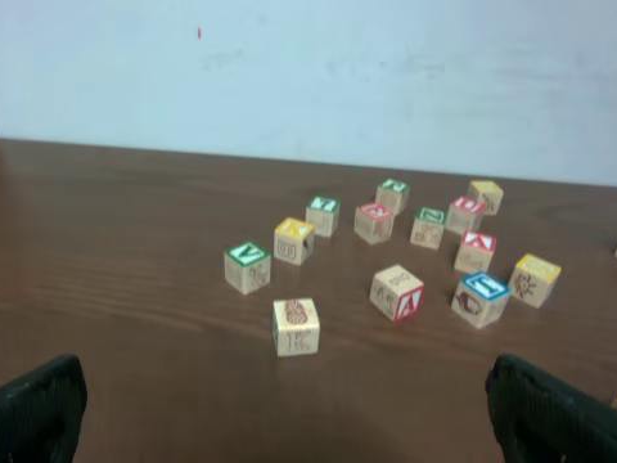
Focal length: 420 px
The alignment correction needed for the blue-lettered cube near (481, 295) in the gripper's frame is 16 cm to the right and 12 cm down.
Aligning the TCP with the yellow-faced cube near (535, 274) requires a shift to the right.
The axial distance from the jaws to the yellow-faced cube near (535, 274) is 23 cm.
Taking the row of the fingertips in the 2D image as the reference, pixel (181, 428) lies below it.
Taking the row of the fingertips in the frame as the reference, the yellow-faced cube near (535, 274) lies above it.
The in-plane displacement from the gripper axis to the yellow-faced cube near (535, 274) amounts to 22 cm to the right and 12 cm down.
